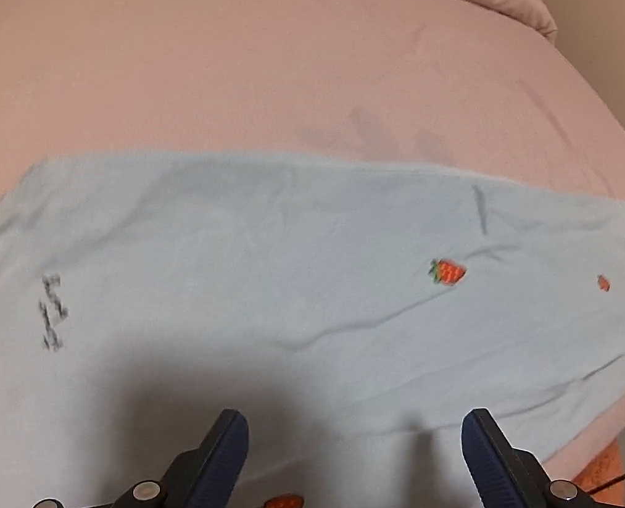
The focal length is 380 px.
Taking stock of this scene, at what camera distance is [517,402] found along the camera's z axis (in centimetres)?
16.7

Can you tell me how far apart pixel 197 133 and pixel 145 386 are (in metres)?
0.14

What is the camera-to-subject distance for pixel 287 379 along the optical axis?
0.14 metres

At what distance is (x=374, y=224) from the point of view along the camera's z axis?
198 millimetres

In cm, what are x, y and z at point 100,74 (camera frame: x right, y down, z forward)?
(-15.4, -13.1, 21.6)

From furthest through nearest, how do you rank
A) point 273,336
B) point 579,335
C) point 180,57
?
point 180,57 → point 579,335 → point 273,336

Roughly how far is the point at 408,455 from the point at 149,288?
0.419ft

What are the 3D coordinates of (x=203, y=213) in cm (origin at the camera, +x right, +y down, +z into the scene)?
(-4.7, -1.8, 15.8)

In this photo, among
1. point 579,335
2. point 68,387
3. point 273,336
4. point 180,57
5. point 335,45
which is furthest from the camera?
point 335,45

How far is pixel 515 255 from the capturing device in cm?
22.1

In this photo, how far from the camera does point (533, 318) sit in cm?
20.1

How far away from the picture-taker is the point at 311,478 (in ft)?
0.41

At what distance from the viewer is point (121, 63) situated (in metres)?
0.23

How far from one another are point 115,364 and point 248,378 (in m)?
0.05

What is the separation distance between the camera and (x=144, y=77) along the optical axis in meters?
0.22

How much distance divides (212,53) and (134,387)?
0.779 ft

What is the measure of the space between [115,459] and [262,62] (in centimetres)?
26.4

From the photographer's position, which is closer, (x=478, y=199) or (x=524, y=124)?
(x=478, y=199)

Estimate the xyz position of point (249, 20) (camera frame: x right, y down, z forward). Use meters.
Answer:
(-0.062, -0.209, 0.287)

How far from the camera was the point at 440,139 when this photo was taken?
0.854 ft

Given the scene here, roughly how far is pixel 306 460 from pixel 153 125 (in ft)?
0.64

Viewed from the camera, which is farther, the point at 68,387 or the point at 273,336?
the point at 273,336

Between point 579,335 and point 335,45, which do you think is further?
point 335,45
